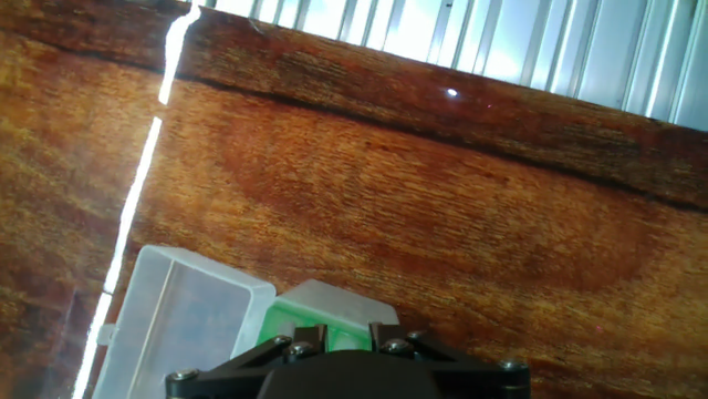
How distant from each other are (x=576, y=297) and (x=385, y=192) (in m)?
0.177

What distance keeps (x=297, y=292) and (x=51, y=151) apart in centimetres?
26.9

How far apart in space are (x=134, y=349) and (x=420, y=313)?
0.220m

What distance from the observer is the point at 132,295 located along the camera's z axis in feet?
1.106

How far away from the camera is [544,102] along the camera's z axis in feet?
1.367

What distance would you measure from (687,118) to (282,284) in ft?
1.187

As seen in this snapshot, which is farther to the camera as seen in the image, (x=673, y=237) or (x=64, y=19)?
(x=64, y=19)

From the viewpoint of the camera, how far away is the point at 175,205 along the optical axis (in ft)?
1.419

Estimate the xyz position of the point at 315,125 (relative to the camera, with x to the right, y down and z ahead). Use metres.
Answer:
(-0.036, -0.059, 0.428)

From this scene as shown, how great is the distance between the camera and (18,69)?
17.51 inches

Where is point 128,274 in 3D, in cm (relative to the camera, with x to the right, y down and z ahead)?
(-19.7, 6.8, 43.4)

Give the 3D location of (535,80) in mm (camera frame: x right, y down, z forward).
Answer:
(149, -96, 420)

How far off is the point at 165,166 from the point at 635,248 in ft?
1.307

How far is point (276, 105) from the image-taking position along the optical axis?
43.1 centimetres

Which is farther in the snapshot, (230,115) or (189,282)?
(230,115)

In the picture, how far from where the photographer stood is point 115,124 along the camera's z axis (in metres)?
0.438

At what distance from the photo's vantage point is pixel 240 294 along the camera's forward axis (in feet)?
1.326

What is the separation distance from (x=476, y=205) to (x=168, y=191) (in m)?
0.263

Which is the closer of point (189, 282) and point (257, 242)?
point (189, 282)

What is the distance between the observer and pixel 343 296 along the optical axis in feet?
1.265

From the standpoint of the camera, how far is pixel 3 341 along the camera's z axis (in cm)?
43.8
